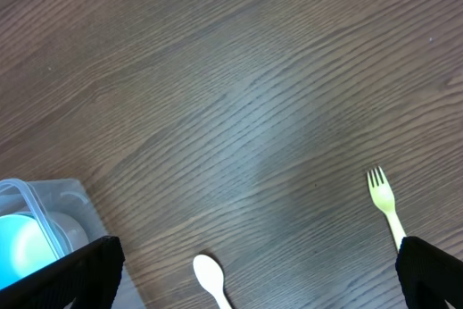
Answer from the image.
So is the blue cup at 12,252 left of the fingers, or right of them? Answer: left
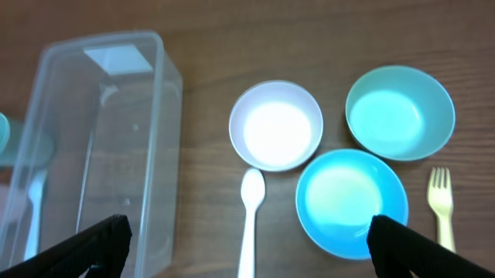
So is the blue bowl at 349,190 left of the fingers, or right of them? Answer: right
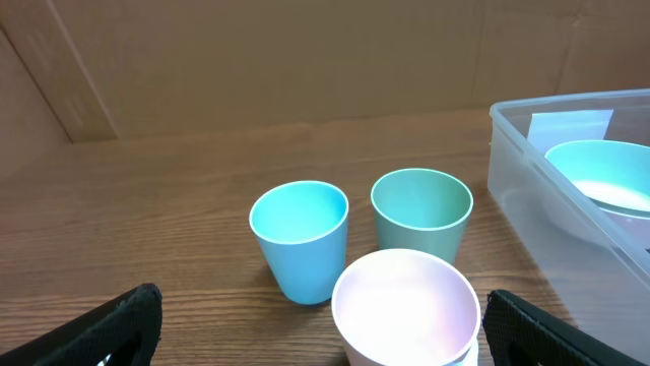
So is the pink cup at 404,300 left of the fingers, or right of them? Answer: right
